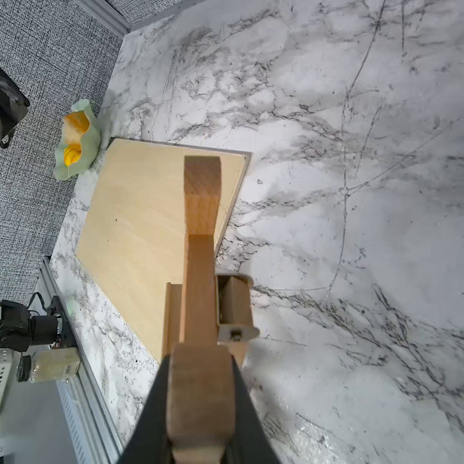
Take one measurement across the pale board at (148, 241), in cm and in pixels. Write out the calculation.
True size: about 29.5 cm
Endpoints: (124, 318), (180, 146)
Size in the image = sqrt((180 - 124)^2 + (318 - 146)^2) = 181 px
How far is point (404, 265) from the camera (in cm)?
20.3
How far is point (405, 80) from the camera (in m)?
0.23
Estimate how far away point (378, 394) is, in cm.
19.8
